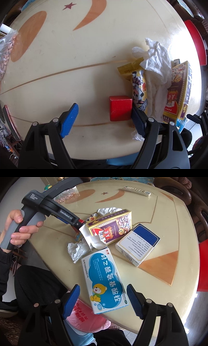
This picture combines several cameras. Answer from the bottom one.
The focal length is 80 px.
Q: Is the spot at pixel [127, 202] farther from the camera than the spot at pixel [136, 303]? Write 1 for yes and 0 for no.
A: 1
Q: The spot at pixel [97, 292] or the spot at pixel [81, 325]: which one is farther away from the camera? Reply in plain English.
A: Probably the spot at pixel [81, 325].
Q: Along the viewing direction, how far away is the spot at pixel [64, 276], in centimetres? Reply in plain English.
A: Close to 18.0 cm.
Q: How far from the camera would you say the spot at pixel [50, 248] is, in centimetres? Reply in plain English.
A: 22.4 cm from the camera.
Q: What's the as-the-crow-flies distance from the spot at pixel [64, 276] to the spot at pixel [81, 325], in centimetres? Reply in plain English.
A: That's roughly 33.6 cm.
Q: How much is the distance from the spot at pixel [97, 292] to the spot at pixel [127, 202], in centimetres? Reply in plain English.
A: Around 30.7 cm.
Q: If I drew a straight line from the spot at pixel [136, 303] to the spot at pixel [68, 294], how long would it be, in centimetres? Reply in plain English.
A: Best guess: 8.1 cm.
